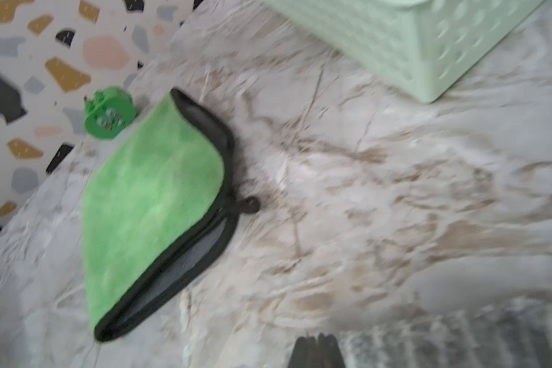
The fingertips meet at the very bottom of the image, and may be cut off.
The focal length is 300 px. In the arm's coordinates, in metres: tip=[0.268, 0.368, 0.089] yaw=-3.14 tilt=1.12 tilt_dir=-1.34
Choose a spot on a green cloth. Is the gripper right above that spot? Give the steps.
Green cloth: pixel (153, 189)
Going straight down, the gripper lands at: (368, 367)
Offset right in the image ≈ -0.183 m
Offset up in the image ≈ 0.131 m
Image right, in the arm's axes = (cos(yaw), sin(yaw)) = (cos(-3.14), sin(-3.14)) = (-1.000, -0.002)
Image up, in the arm's axes = (-sin(yaw), cos(yaw)) = (0.002, -1.000)
Move = offset right × image right + offset up × image up = -0.183 × (-1.000, -0.002) + 0.131 × (0.002, -1.000) = (0.183, -0.131) m
Goal = tip + move = (0.268, 0.368) + (0.183, -0.131) = (0.451, 0.237) m
Length of the move = √(0.183² + (-0.131)²) = 0.225 m
Lined up (within 0.02 m)? 0.225 ≥ 0.02, so no
